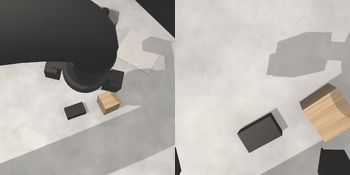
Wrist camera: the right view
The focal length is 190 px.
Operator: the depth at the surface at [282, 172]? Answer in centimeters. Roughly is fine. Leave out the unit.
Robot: 23
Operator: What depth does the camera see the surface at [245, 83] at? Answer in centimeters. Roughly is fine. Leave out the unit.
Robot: 22
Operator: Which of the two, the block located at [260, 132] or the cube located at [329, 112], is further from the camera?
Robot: block
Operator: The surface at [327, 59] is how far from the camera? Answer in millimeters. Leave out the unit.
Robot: 209
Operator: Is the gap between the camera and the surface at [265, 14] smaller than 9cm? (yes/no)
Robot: no
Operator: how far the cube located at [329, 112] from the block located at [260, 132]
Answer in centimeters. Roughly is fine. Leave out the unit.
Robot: 8
